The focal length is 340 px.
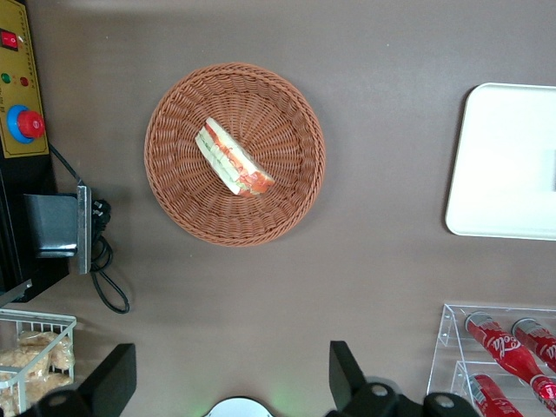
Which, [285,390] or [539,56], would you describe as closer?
[539,56]

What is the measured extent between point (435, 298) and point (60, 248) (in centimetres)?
68.7

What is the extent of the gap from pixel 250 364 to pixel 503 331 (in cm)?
48.6

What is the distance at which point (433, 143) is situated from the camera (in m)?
0.585

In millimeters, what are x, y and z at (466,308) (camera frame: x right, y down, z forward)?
(367, 189, 659)

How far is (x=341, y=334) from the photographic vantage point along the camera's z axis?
0.675 m

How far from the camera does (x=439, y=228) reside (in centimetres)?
62.1

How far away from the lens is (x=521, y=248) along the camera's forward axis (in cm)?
62.8

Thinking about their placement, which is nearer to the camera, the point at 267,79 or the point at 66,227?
the point at 267,79

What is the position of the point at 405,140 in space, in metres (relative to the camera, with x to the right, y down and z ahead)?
(0.217, -0.126, 0.584)

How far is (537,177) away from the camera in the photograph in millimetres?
594

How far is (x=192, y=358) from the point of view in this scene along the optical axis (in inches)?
27.27

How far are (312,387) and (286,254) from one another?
303 mm

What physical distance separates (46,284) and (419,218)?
0.666 m

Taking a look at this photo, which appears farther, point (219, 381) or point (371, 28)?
point (219, 381)

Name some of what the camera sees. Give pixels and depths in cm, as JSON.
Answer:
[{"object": "basket", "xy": [174, 204], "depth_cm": 56.9}]

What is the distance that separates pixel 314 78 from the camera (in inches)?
22.11

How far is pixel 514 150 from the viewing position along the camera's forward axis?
1.913 feet
